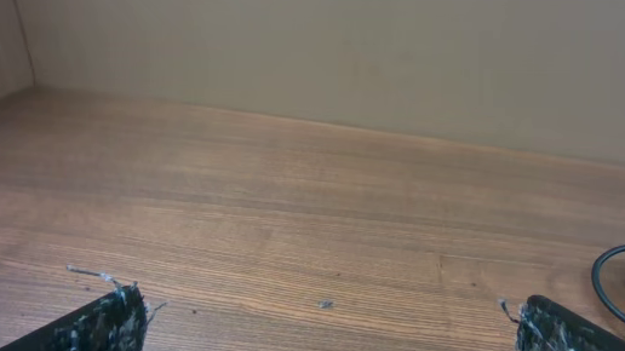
Am I right that the surface at (619, 206) is closer to the camera than the surface at (486, 239), or not? Return a boolean.
False
Am I right that the surface at (388, 145) is closer to the camera than the surface at (370, 174), or not? Return a boolean.
False
Am I right that the surface at (446, 240) is closer to the camera than the surface at (464, 39), or not? Return a boolean.
True
